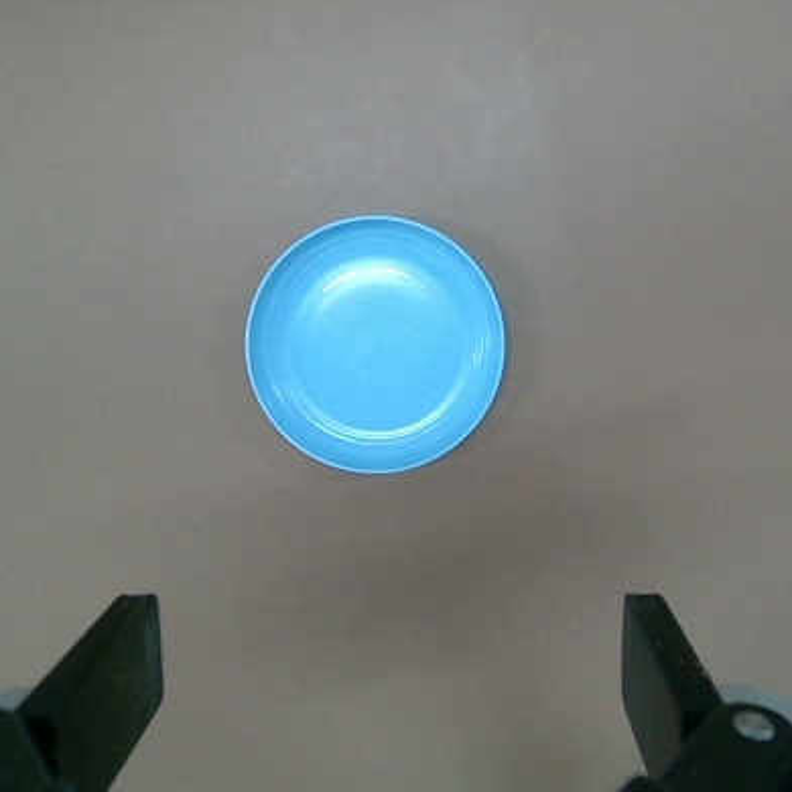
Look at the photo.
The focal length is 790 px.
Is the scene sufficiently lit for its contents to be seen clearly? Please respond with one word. Yes
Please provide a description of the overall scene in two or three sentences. An empty light blue plate rests on a plain greyish-brown surface. Two dark gripper fingers are visible in the lower corners of the photo. Nothing else is placed on the visible part of the surface.
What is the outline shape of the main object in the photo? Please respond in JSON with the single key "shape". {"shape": "circle"}
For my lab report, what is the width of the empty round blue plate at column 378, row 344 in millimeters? about 198 millimeters
